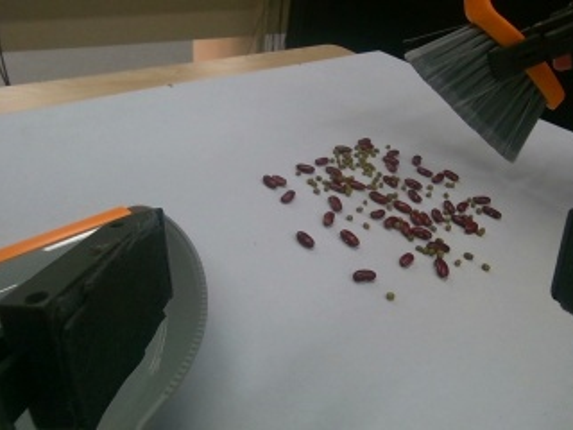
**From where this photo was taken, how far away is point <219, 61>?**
approx. 22.5 inches

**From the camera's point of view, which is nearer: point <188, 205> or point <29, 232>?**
point <29, 232>

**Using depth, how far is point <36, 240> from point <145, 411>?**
approx. 5.5 inches

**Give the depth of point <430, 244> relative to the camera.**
approx. 10.8 inches

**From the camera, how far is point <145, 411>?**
approx. 5.7 inches

